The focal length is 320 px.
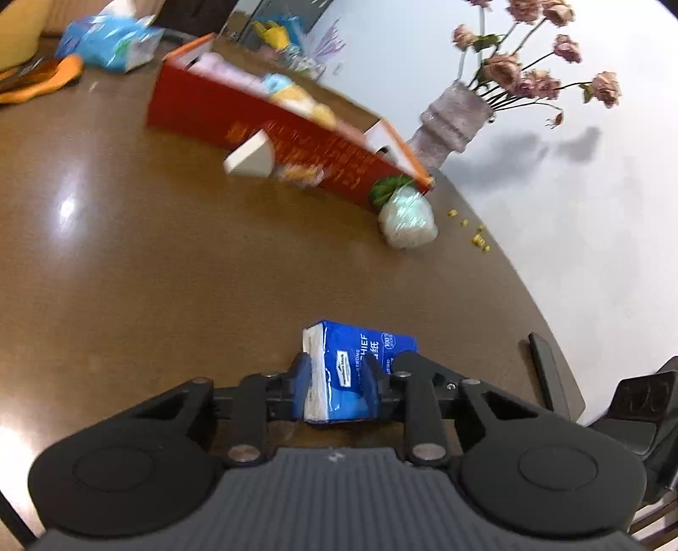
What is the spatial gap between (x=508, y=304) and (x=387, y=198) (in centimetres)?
29.7

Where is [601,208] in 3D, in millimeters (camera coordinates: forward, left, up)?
(517, -598, 168)

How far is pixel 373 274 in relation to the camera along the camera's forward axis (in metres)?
0.298

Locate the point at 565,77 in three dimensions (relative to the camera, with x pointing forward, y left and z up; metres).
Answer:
(0.565, -0.636, 0.574)

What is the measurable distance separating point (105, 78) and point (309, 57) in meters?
2.392

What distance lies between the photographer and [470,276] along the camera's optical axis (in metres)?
0.452

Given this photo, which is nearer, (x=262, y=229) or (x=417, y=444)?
(x=417, y=444)

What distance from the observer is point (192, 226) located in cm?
20.5

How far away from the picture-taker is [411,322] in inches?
11.16

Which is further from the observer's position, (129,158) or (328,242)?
(328,242)

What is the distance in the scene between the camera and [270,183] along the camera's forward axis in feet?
0.966

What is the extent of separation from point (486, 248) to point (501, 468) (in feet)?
2.064

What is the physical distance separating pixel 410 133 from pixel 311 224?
0.995 meters

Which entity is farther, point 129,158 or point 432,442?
point 129,158

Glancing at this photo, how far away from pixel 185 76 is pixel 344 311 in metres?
0.251

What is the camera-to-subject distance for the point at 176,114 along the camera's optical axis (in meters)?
0.242

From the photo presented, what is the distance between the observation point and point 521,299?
1.832 ft

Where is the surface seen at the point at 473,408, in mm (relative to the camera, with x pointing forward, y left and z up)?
(76, -37, -34)

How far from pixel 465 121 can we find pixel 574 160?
30.0cm

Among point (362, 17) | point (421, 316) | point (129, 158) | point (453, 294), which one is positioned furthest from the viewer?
point (362, 17)

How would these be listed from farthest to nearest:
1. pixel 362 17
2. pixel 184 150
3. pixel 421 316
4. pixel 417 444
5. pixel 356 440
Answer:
pixel 362 17 > pixel 421 316 > pixel 184 150 > pixel 356 440 > pixel 417 444

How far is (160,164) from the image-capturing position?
222 mm

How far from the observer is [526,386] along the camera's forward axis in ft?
1.157
